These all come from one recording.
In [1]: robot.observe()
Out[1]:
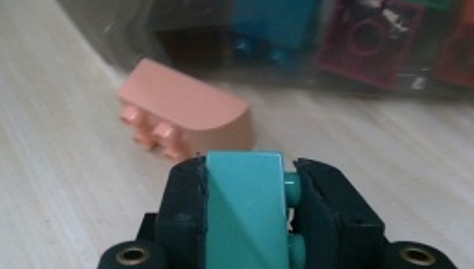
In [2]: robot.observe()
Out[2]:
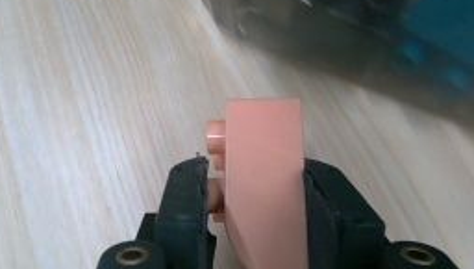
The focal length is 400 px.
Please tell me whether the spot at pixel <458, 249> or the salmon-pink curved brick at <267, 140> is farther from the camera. The spot at pixel <458, 249>
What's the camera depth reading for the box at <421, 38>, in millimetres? 128 millimetres
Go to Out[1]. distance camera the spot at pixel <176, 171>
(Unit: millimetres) 94 millimetres
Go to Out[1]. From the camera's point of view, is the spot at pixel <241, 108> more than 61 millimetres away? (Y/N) Y
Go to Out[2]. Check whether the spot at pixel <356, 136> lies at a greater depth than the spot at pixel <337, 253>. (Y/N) Y
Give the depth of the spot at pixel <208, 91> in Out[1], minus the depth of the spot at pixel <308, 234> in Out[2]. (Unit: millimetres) 56 millimetres
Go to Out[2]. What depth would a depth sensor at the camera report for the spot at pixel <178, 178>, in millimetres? 91 millimetres
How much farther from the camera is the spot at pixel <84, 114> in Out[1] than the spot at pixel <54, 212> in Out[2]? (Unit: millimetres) 55 millimetres
